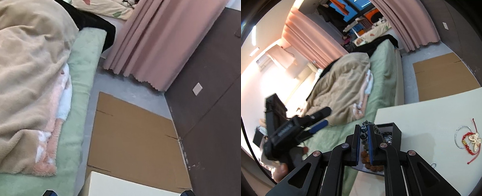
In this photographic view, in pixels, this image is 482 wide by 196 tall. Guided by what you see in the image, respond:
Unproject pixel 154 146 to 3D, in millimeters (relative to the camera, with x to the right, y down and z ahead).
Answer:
(231, 320, 1121)

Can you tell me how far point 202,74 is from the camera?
4.481ft

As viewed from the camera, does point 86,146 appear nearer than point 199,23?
Yes

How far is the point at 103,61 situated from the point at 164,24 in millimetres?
656

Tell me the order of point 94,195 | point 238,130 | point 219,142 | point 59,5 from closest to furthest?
point 94,195
point 59,5
point 238,130
point 219,142

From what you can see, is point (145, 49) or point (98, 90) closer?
point (98, 90)

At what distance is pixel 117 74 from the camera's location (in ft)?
5.740

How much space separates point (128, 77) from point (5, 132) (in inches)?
65.18

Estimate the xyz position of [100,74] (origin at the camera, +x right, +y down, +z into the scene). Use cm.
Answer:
(-18.2, -21.6, 159.0)

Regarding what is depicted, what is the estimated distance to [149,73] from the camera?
1.691m

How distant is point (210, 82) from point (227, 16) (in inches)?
28.22

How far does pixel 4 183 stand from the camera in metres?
0.187

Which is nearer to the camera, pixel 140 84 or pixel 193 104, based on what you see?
pixel 193 104

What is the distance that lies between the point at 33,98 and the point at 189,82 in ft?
4.699

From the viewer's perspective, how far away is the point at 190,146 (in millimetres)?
1158

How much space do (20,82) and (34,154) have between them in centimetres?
15.1

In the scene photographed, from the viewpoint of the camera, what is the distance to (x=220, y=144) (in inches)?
36.06

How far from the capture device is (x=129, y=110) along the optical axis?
1.328m

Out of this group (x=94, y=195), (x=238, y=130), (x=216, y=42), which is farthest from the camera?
(x=216, y=42)

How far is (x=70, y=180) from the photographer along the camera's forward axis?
0.252 m

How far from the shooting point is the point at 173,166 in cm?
104.9

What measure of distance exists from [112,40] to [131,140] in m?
0.731

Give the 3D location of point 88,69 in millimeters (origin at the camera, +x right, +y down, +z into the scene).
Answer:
(-108, -100, 594)
